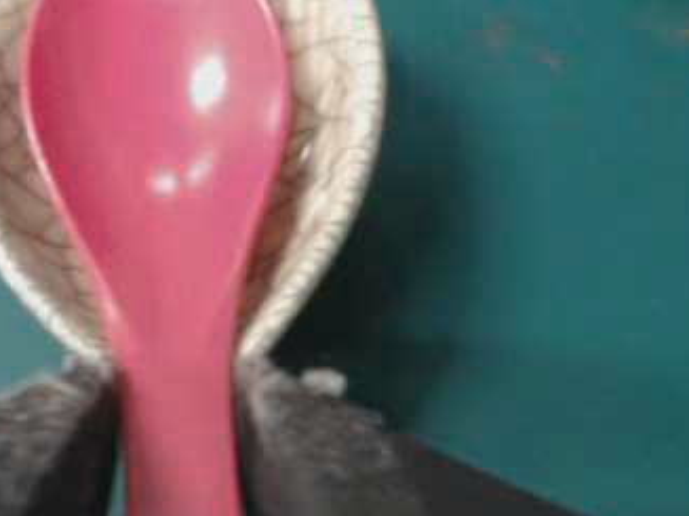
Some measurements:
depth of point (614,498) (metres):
0.189
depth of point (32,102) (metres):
0.196
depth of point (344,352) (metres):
0.201
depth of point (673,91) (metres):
0.227
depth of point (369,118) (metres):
0.190
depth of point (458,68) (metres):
0.230
